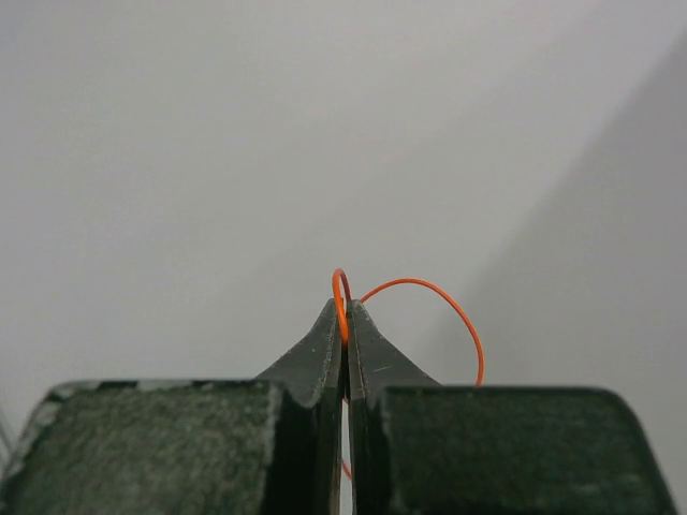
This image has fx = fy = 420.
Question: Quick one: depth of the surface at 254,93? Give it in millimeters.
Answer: About 522mm

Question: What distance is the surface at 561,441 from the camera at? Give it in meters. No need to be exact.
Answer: About 0.03m

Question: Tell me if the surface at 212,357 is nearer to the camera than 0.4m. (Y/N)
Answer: N

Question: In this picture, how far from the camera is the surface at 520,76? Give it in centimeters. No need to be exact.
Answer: About 47cm

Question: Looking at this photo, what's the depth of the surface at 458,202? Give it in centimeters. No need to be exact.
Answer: About 51cm

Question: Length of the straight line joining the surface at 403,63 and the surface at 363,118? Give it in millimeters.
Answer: About 76mm

